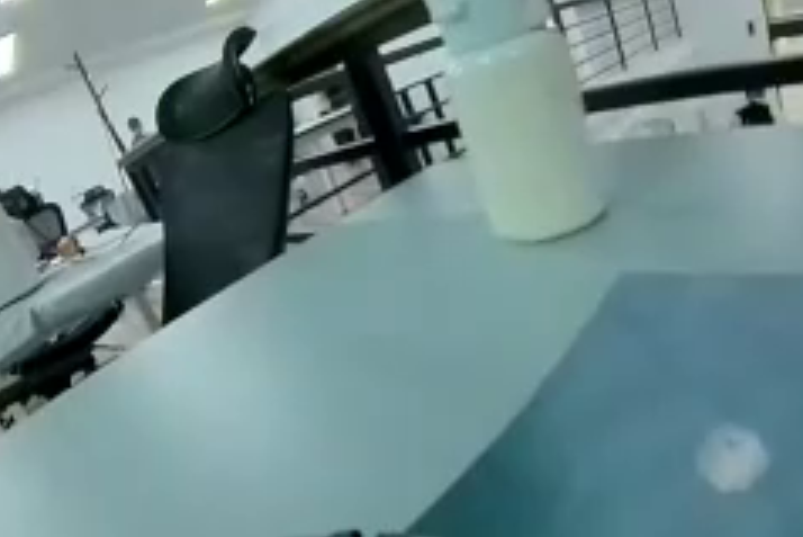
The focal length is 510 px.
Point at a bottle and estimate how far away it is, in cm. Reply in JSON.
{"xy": [514, 79], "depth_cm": 28.7}
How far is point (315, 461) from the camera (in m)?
0.215
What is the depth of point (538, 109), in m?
0.293
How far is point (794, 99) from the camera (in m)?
4.954
